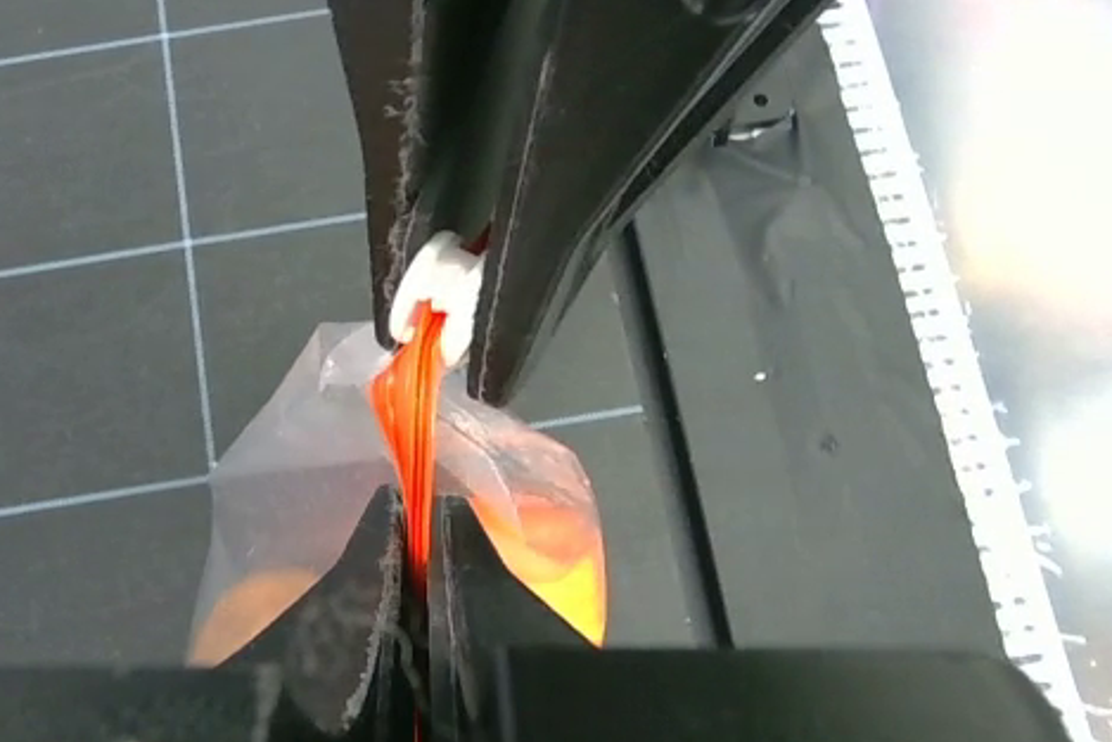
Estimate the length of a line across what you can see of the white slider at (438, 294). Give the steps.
Real size ≈ 1.0 cm
Opposite edges: (401, 278), (475, 310)
Size in the image = √((475 − 401)² + (310 − 278)²) = 81 px
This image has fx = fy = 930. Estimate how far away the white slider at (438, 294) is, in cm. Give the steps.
Distance from the camera = focal length × real size ÷ size in the image = 930 × 1.0 ÷ 81 = 11.5 cm
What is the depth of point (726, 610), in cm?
36.5
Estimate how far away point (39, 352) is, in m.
0.40
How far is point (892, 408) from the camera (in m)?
0.38
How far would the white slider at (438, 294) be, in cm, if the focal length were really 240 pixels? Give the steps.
Distance from the camera = focal length × real size ÷ size in the image = 240 × 1.0 ÷ 81 = 3.0 cm
